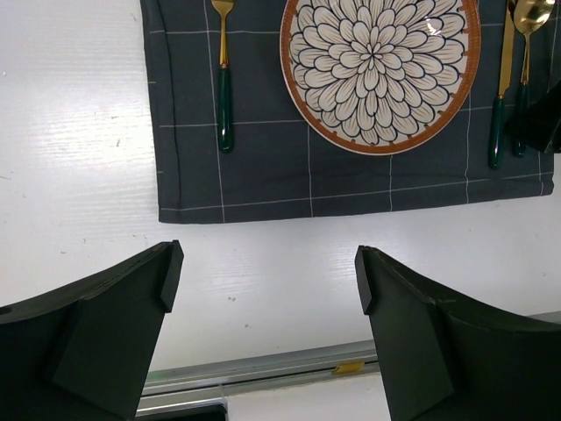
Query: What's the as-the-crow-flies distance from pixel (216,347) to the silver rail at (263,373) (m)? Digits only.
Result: 0.072
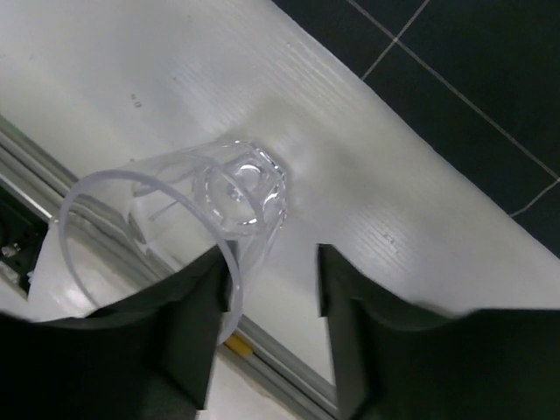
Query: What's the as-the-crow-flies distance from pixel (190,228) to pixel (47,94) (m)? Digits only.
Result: 0.130
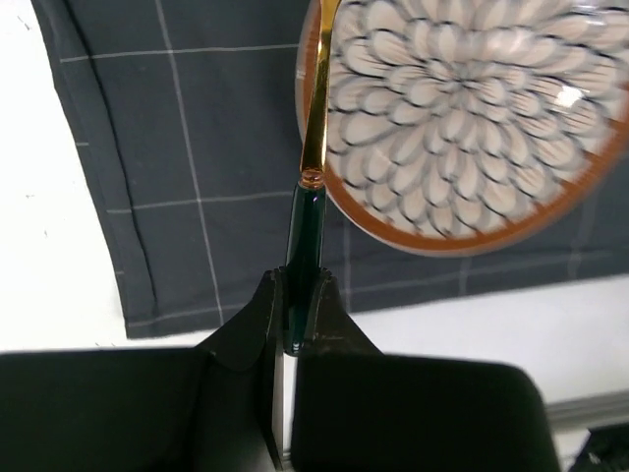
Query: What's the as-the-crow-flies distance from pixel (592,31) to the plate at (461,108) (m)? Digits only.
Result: 0.080
